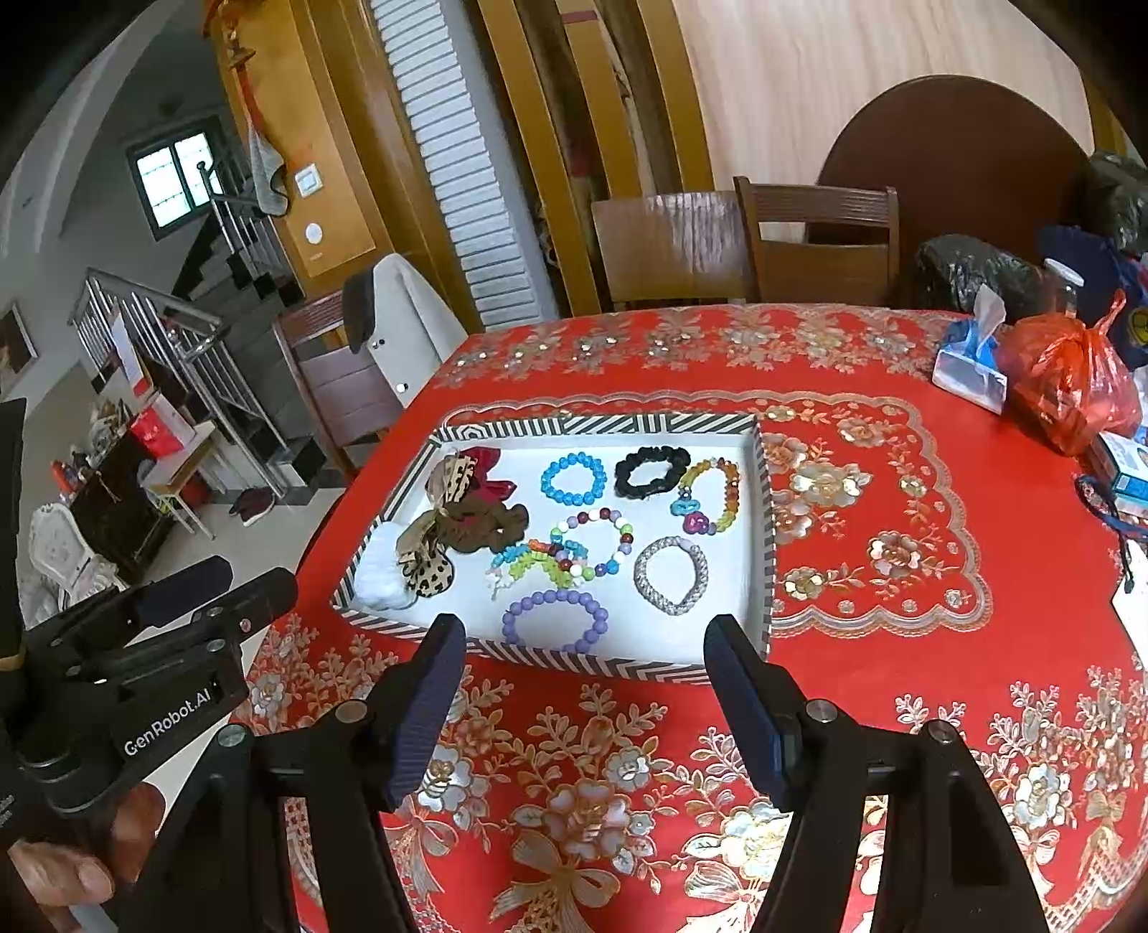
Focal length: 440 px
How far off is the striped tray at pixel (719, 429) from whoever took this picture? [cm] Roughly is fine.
37 cm

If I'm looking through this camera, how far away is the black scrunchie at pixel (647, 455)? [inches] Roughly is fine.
15 in

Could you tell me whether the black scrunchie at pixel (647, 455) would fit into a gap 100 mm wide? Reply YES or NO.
YES

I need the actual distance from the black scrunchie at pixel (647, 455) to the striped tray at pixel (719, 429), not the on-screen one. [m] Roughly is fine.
0.07 m

